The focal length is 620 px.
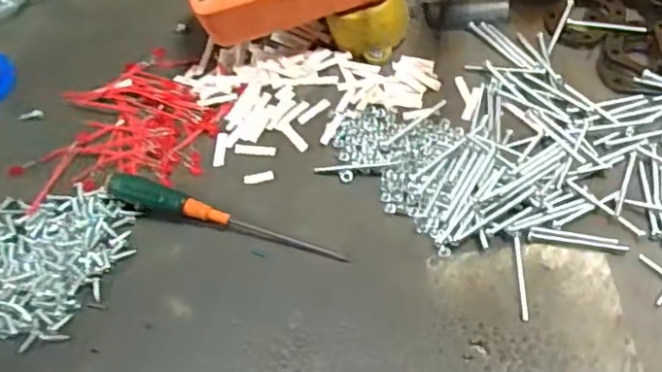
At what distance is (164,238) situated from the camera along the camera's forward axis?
1.261 ft

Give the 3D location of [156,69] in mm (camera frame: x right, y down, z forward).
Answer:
(-116, -79, 470)

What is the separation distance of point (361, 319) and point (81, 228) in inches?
6.81

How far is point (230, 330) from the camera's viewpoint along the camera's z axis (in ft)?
1.130

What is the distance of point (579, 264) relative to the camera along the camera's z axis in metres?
0.326

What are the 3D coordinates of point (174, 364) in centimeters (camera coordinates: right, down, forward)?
(-7.8, 9.3, 33.5)

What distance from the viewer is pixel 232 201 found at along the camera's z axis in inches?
15.49

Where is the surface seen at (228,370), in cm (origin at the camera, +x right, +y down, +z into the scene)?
(-5.1, 9.6, 33.1)

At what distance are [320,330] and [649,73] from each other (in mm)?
277

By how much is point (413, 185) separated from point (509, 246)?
0.070 metres

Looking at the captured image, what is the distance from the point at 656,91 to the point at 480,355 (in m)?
0.230

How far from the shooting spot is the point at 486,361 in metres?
0.298

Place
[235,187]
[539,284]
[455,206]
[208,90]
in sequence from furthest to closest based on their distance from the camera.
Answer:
1. [208,90]
2. [235,187]
3. [455,206]
4. [539,284]

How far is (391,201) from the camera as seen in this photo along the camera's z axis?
0.373 metres

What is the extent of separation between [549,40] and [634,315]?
8.64 inches

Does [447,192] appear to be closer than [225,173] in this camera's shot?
Yes

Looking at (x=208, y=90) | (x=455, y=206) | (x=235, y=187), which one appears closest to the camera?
(x=455, y=206)

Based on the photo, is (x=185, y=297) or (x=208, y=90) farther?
(x=208, y=90)

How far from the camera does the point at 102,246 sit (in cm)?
38.4

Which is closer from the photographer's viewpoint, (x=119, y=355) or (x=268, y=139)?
(x=119, y=355)

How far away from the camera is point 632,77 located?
1.302 feet

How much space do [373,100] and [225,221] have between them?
0.414ft

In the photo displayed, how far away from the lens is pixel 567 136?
1.225 feet
